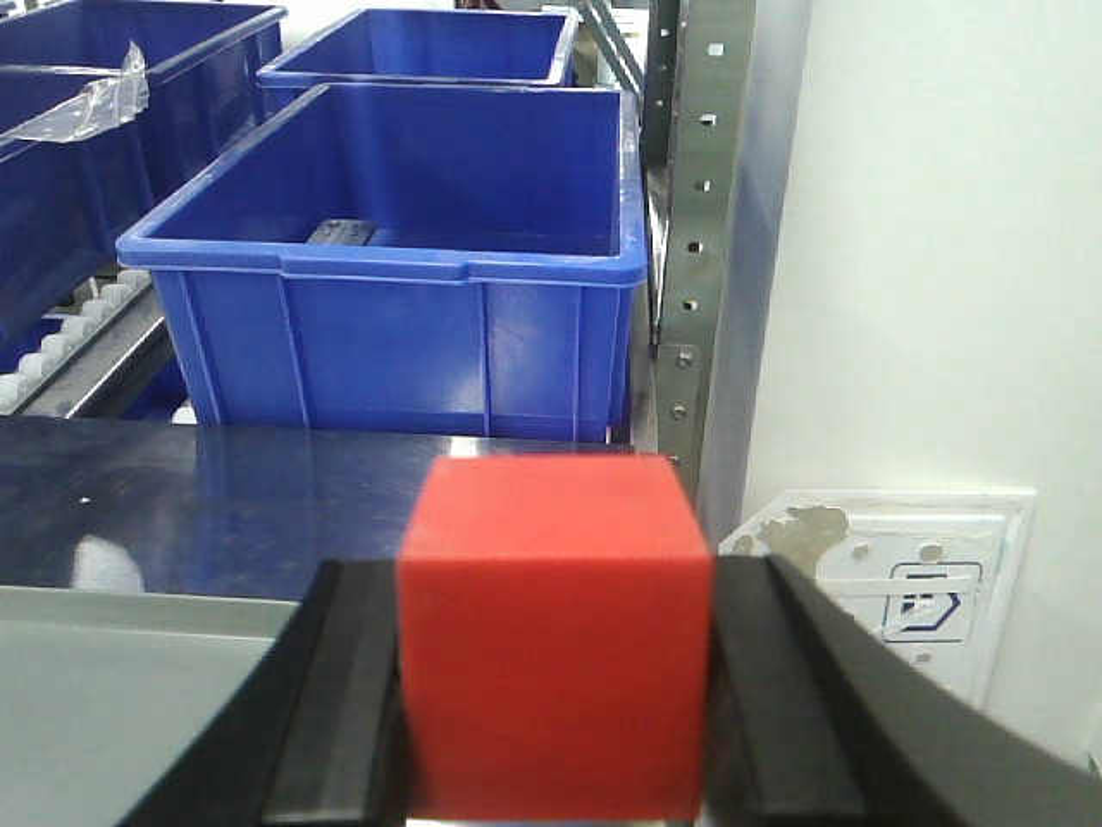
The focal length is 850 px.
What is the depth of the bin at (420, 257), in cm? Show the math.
Real size: about 33.3 cm
Endpoints: (117, 247), (644, 266)
Apparent size = sqrt((644 - 117)^2 + (266 - 247)^2) = 527 px
Depth = focal length * real size / apparent size = 850 * 33.3 / 527 = 53.7 cm
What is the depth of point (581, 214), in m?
0.933
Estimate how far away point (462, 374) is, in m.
0.583
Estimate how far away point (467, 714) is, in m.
0.092
